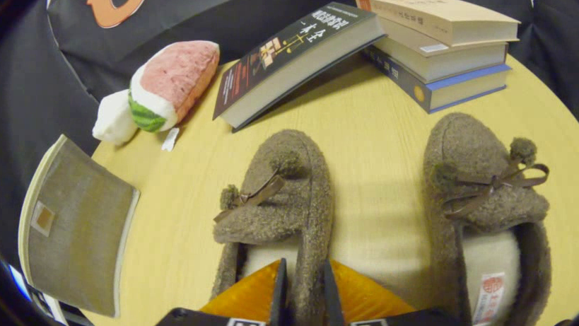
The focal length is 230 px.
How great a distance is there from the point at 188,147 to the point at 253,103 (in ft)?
0.478

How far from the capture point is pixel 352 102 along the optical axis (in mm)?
297

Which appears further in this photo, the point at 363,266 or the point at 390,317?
the point at 363,266

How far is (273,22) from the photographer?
521 millimetres

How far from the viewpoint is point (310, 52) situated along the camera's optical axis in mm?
253

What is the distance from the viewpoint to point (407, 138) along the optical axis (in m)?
0.221

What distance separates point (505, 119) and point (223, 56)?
0.722 m

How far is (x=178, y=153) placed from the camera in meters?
0.354

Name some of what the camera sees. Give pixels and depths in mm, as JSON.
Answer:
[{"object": "dark-covered book", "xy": [293, 62], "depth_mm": 262}, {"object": "plush watermelon slice", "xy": [170, 83], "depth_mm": 353}]

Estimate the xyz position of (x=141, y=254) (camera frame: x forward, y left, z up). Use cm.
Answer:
(22.7, 20.0, -13.7)

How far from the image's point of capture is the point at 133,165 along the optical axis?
1.303 feet

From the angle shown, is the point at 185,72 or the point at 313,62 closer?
the point at 313,62

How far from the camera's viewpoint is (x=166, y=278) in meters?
0.193

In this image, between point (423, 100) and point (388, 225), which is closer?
point (388, 225)

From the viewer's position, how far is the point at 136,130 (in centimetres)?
51.1

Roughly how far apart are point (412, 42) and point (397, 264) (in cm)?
27.3

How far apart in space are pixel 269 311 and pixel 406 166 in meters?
0.184

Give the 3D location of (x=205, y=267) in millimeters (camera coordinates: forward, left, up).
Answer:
(191, 86, -117)
